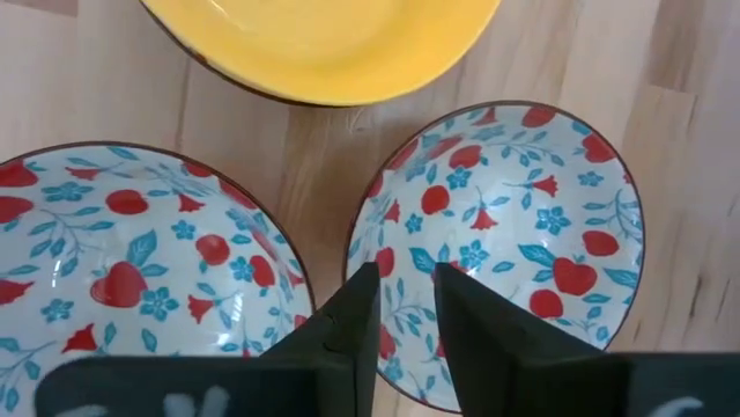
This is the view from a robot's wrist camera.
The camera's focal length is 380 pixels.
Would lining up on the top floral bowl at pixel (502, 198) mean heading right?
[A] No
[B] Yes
[B]
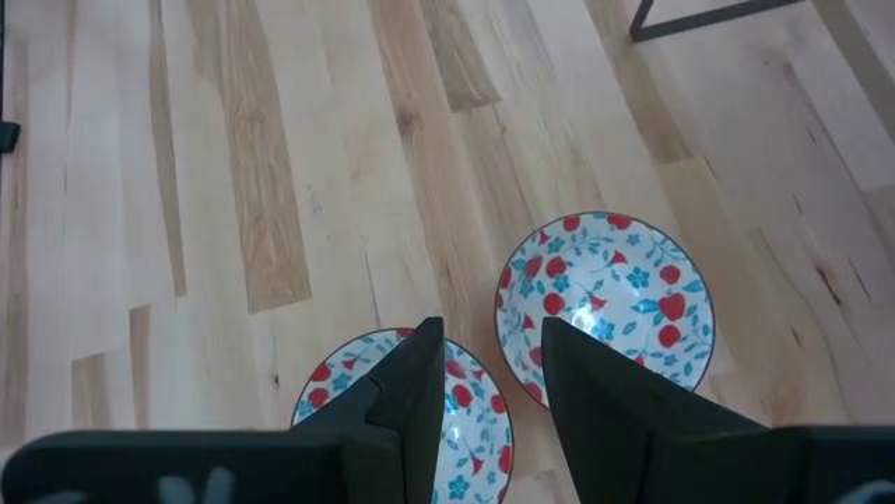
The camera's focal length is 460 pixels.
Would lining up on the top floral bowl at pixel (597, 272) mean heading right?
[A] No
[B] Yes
[B]
